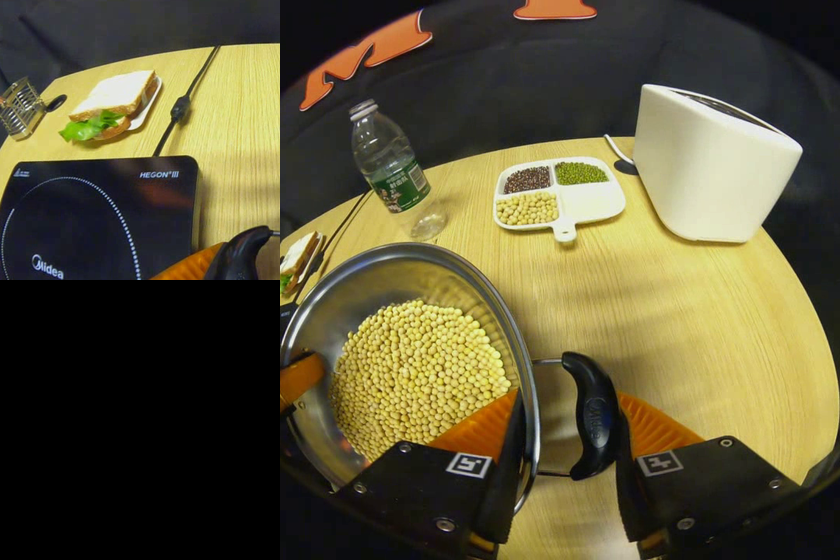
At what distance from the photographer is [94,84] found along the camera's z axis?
0.539 meters

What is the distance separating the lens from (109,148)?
339 millimetres

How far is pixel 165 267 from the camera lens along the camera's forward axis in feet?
0.477

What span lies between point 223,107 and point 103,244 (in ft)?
0.829

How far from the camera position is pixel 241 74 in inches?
14.06

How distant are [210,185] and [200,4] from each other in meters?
0.443

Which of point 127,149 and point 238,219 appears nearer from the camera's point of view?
point 238,219

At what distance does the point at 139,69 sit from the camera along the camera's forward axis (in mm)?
508

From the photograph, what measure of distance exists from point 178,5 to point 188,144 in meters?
0.391

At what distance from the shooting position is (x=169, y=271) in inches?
4.23

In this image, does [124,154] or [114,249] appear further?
[124,154]

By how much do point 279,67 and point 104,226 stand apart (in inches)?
15.40

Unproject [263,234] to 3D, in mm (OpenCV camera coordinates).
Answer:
(72, 70, 119)

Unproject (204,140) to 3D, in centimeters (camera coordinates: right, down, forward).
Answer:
(8.1, 0.2, 27.8)

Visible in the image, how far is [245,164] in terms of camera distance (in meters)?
0.228

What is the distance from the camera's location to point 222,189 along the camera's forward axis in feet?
0.721

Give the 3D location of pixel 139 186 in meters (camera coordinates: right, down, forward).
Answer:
(-0.002, 0.046, 0.205)

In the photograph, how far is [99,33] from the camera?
594 millimetres

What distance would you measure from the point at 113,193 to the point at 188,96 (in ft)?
0.629

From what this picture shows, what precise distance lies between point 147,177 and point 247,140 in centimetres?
13.4

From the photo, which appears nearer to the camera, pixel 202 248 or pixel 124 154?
pixel 202 248
